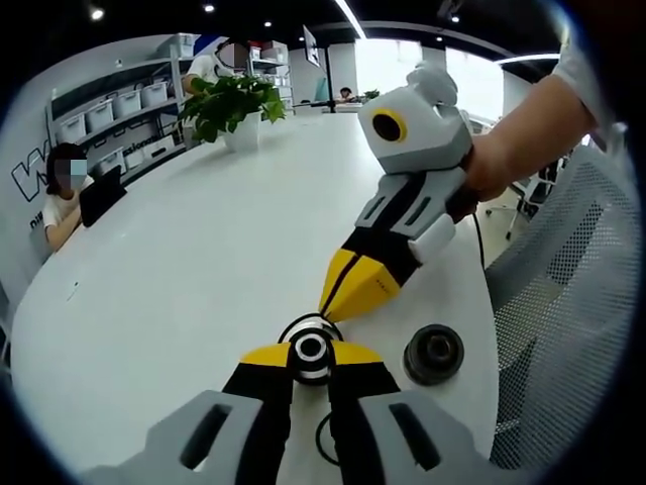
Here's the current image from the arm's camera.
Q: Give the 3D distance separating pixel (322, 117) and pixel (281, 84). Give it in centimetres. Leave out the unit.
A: 314.9
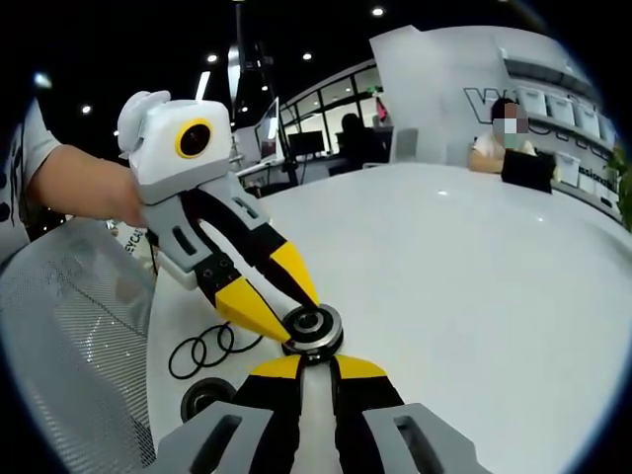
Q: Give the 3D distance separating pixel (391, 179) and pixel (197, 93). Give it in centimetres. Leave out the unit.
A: 327.8
